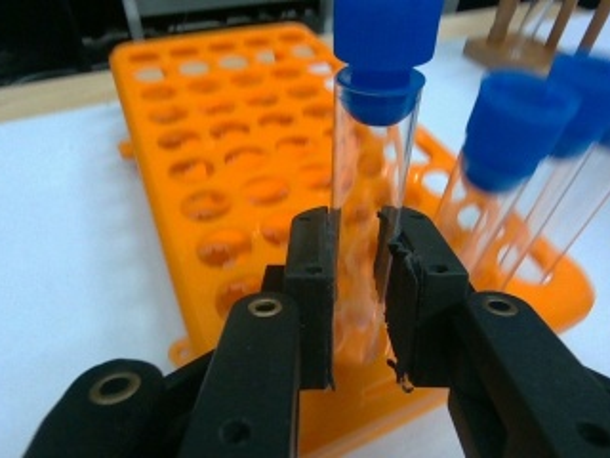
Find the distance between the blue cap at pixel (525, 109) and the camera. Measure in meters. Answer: 0.069 meters
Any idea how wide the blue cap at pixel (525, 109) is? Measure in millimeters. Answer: 15 millimeters
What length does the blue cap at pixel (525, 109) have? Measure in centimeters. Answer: 2.2 centimeters
